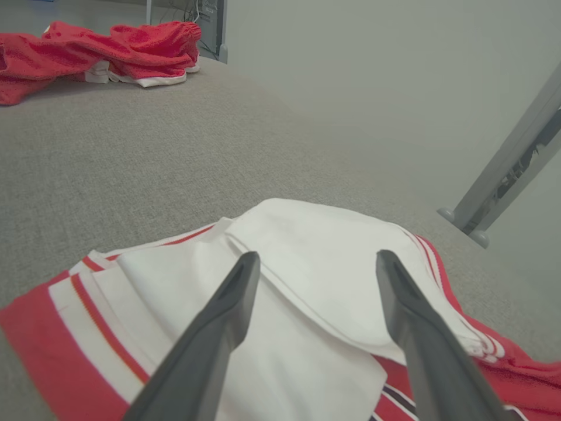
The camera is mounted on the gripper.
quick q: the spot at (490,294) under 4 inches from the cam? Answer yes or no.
no
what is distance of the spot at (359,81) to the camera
roughly 25.5 inches
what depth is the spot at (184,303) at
roughly 5.2 inches
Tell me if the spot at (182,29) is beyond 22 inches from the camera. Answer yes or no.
no
